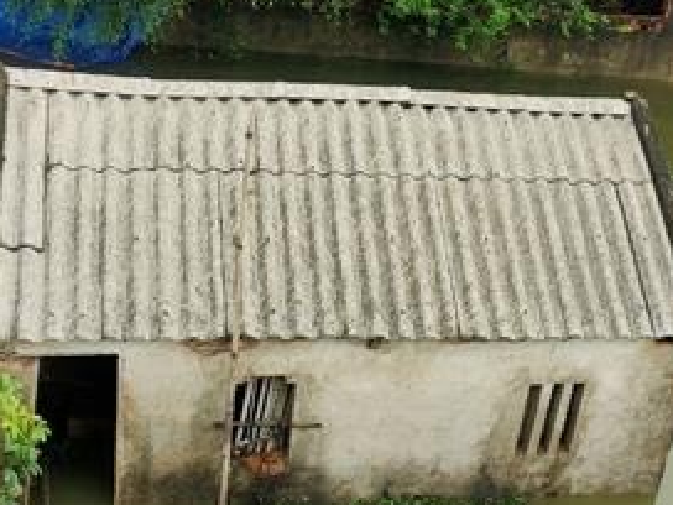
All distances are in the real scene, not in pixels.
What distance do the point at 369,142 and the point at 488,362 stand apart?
1748 mm

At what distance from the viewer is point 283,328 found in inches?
286

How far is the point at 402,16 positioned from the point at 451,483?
27.6 ft

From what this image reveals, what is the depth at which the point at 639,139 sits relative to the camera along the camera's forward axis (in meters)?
8.59

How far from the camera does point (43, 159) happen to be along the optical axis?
7747 mm

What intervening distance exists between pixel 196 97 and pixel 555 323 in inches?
112

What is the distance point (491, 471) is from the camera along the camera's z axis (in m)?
8.14

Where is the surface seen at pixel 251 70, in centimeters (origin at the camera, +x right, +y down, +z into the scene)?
(-105, -226, 1515)

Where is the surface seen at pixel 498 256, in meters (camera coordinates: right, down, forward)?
(1.07, 0.03, 7.84)

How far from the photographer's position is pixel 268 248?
7576 millimetres

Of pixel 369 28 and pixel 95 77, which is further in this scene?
pixel 369 28

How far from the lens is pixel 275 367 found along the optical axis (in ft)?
24.4

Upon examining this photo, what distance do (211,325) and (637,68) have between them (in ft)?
35.4

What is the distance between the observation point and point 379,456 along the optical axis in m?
7.95

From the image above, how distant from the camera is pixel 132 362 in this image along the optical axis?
7.27m

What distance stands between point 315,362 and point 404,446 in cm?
95

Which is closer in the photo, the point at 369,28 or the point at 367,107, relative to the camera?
the point at 367,107

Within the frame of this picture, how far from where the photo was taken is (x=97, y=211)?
759cm

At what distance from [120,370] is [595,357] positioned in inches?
119

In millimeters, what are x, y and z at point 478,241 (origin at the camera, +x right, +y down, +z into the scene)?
(943, -72, 7891)
